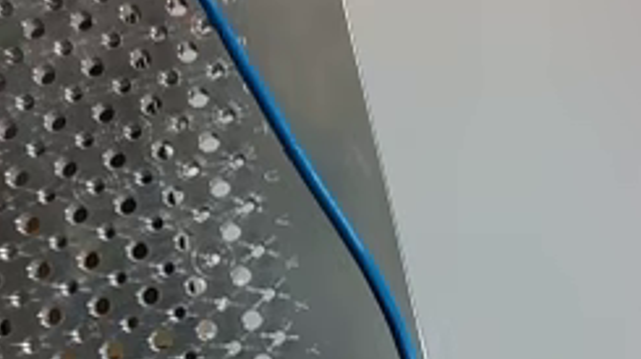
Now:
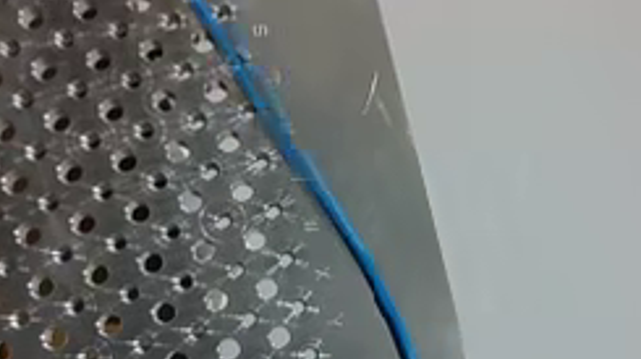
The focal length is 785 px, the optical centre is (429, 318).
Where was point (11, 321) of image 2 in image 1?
[24, 347]
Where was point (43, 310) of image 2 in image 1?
[52, 337]
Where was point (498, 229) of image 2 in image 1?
[464, 265]
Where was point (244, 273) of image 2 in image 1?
[232, 305]
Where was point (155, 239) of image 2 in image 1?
[153, 275]
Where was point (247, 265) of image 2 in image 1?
[234, 298]
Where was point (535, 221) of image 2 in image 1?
[498, 258]
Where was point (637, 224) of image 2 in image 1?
[593, 260]
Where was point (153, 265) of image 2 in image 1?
[150, 298]
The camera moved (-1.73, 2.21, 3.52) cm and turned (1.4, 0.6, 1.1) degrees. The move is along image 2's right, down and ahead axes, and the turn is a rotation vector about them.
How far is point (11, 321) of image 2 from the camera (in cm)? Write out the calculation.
In image 1: (24, 347)
Lens distortion: small
Corrected for the turn = (24, 347) rotated by (-1.4, -0.6, -1.1) degrees = (14, 374)
Disparity in y = 374 - 321 = 53 px
Pixels from centre = 374 - 318 = 56 px
Depth = (focal length × move down - pixels from centre × move ahead) / disparity = (785 × 2.21 - 56 × 3.52) / 53 = (1734.85 - 197.12) / 53 = 1537.73 / 53 = 29.0 cm
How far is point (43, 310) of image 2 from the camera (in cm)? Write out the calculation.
In image 1: (52, 337)
Lens distortion: small
Corrected for the turn = (52, 337) rotated by (-1.4, -0.6, -1.1) degrees = (42, 364)
Disparity in y = 364 - 310 = 54 px
Pixels from centre = 364 - 318 = 46 px
Depth = (focal length × move down - pixels from centre × move ahead) / disparity = (785 × 2.21 - 46 × 3.52) / 54 = (1734.85 - 161.92) / 54 = 1572.93 / 54 = 29.1 cm
